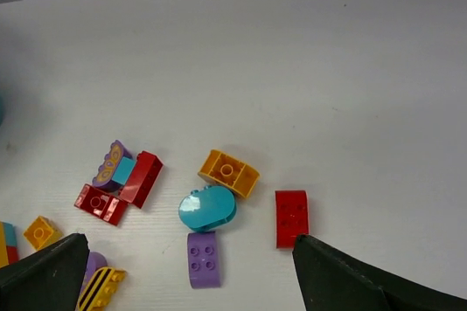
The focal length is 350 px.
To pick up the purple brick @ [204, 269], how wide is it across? 32 millimeters
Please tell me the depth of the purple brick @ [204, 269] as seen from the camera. 370 millimeters
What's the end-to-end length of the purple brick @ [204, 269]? 58 millimeters
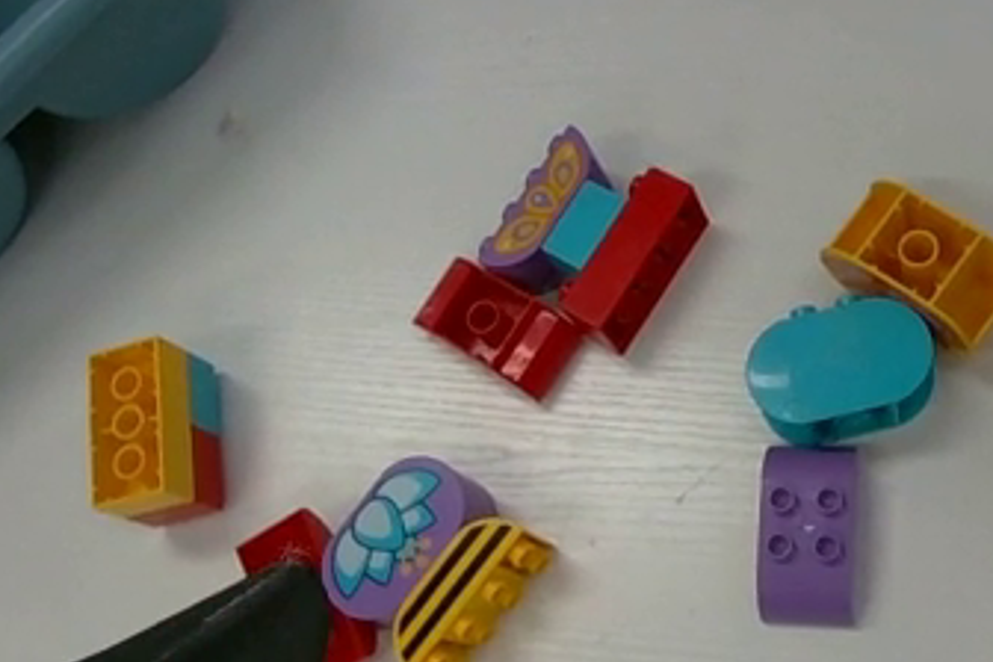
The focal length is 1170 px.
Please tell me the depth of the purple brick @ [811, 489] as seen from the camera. 393 millimeters
